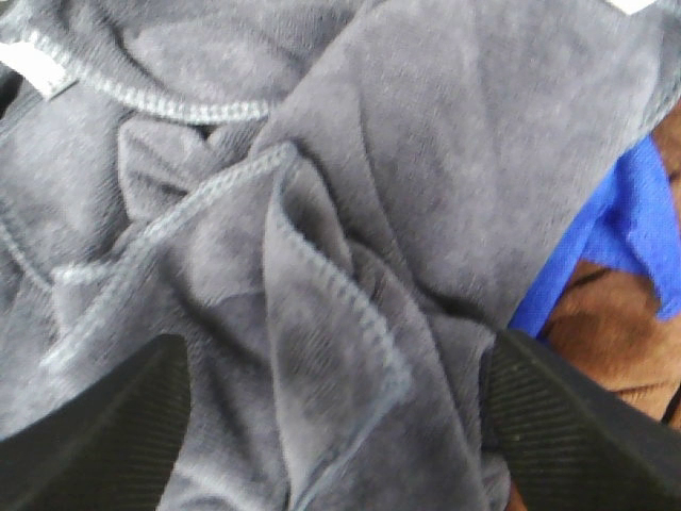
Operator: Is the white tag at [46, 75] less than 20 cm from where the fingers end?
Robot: Yes
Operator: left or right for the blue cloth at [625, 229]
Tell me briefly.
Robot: Right, I think.
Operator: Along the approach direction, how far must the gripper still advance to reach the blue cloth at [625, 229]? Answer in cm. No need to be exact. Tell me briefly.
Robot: 6 cm ahead.
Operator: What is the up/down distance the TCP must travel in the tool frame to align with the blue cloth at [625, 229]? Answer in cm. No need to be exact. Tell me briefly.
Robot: 1 cm up relative to the gripper axis.
